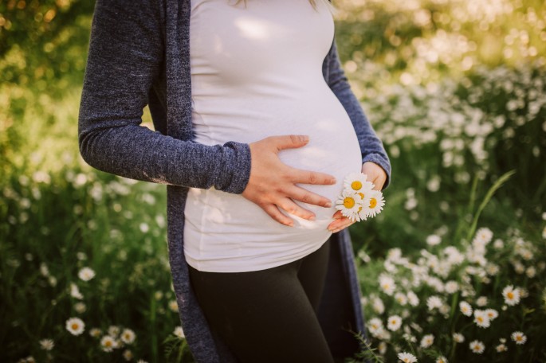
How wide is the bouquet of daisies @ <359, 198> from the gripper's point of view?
About 3.4 inches.

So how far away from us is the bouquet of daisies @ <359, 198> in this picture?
About 39.7 inches.

